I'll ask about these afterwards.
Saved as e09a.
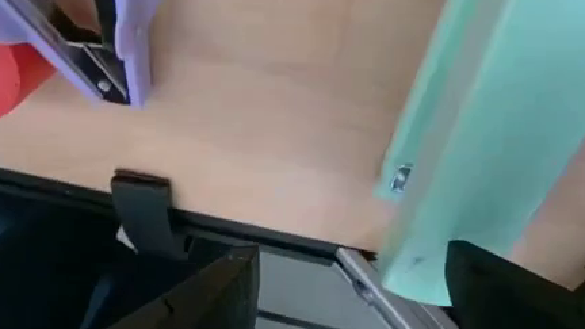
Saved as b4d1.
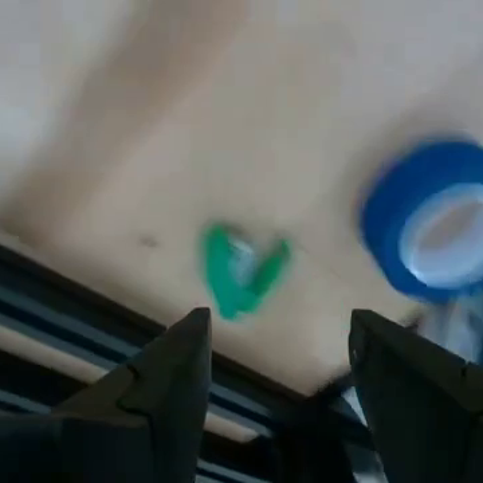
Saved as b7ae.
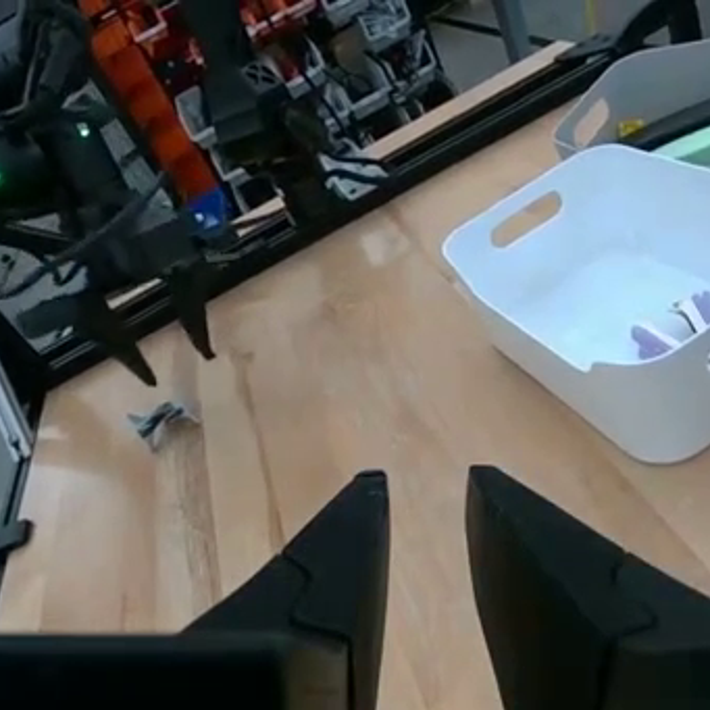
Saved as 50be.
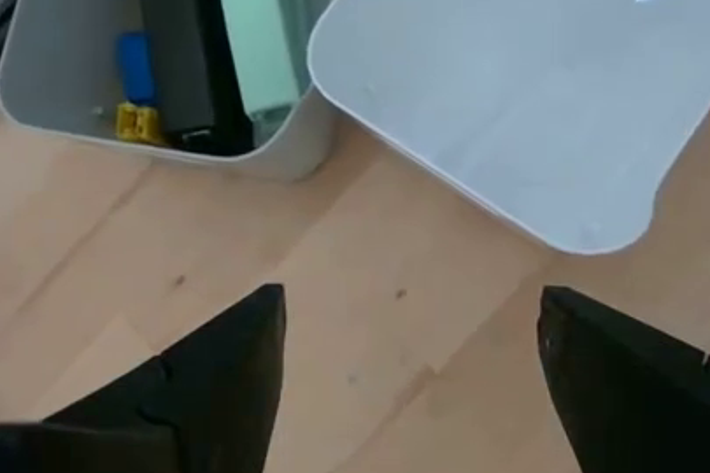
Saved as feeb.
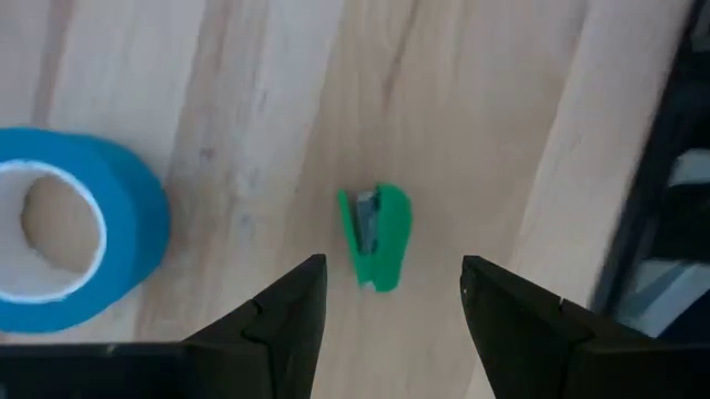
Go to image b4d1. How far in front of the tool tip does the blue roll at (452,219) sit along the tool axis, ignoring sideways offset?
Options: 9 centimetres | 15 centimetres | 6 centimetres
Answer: 6 centimetres
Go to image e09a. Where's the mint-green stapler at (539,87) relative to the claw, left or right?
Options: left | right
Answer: right
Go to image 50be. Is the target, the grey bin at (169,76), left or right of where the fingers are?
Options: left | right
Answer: left
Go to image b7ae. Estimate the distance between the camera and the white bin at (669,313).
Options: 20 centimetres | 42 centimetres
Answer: 42 centimetres
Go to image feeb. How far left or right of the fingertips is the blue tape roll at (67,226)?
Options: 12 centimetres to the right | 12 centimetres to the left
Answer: 12 centimetres to the left
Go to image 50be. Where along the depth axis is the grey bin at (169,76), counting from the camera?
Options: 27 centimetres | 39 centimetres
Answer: 27 centimetres
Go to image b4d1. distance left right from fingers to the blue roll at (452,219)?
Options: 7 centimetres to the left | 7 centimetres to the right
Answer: 7 centimetres to the right
